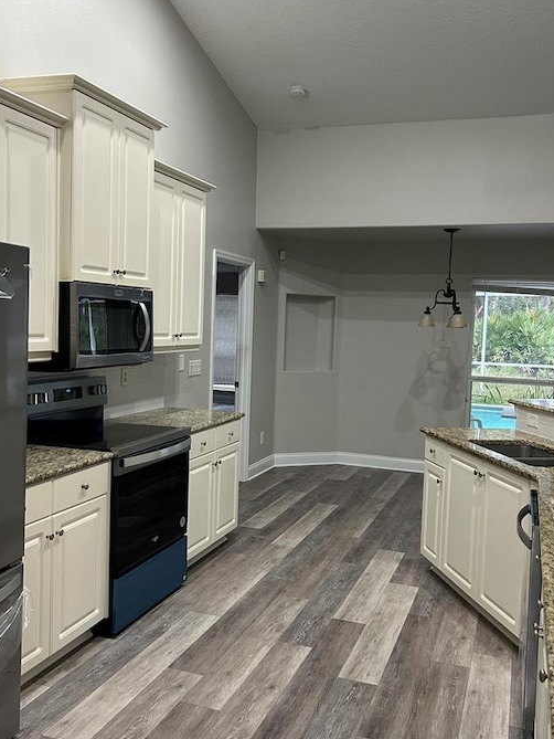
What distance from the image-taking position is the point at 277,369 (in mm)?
6902

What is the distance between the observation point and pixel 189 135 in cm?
492

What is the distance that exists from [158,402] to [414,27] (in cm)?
308

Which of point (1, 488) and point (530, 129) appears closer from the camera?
point (1, 488)

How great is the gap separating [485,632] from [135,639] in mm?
1723

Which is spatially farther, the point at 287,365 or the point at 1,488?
the point at 287,365

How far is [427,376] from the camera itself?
7.03m

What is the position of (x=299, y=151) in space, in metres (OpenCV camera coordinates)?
(0.21, -1.99, 6.15)

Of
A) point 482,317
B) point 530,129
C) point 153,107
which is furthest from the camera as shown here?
point 482,317

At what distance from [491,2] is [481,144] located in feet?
4.86

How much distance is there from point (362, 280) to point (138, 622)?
4.73 meters

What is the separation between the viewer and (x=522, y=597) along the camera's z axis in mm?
2991

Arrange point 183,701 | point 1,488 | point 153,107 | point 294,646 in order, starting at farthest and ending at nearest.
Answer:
point 153,107 → point 294,646 → point 183,701 → point 1,488

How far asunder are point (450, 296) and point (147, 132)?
12.7 ft

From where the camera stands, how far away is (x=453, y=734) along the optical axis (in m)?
2.51

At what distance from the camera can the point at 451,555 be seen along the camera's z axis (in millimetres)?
3741

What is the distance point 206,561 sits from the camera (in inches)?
166

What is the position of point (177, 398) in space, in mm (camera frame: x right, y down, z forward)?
(-730, 209, 4891)

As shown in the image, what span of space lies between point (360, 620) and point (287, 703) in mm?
875

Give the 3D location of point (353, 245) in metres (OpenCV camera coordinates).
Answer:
(0.82, -1.32, 7.17)

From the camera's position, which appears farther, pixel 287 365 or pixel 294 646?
pixel 287 365

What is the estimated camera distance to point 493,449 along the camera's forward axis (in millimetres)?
3679

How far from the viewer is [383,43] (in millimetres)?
4760
